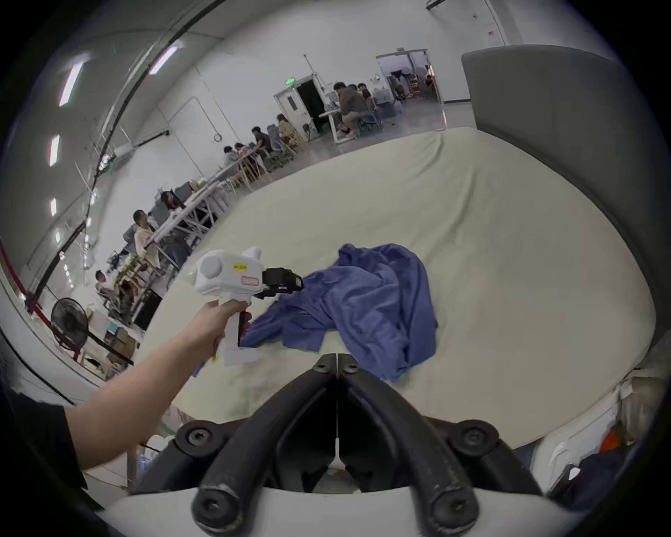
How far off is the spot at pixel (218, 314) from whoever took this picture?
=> approx. 273 millimetres
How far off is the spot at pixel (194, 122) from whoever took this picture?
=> approx. 4974 millimetres
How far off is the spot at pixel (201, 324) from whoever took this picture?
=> approx. 257 millimetres
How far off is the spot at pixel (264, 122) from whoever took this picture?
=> approx. 5382 millimetres
